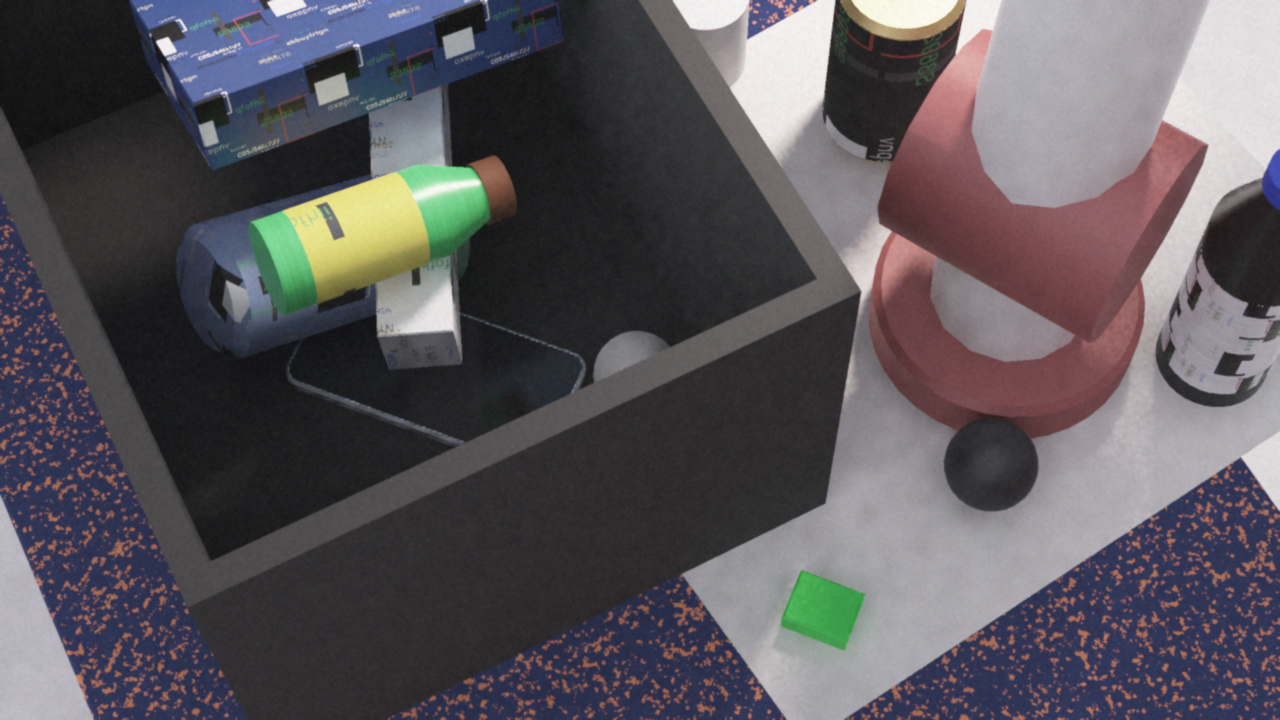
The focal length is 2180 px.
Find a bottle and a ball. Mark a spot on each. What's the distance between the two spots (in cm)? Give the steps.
Bottle: pixel (376, 230), depth ≈ 98.7 cm
Ball: pixel (991, 464), depth ≈ 105.6 cm
Offset in the image plane ≈ 31.0 cm
Depth offset = 105.6 − 98.7 = 6.9 cm
Straight-line distance = √(offset in the image plane² + depth offset²) = √(31.0² + 6.9²) = 31.8 cm
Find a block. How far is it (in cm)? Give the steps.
Location: (822, 610)
Opposite edges: (790, 597), (855, 622)
Span in pixels = √((855 − 790)² + (622 − 597)²) = 70 px
Physical span ≈ 3.4 cm
Distance from the camera = focal length × physical span / span in pixels = 2180 × 3.4 / 70 = 105.9 cm
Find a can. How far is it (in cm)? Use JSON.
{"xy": [885, 69], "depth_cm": 110.7}
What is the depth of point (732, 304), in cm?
104.3
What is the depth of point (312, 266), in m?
0.978
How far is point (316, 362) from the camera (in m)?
1.122
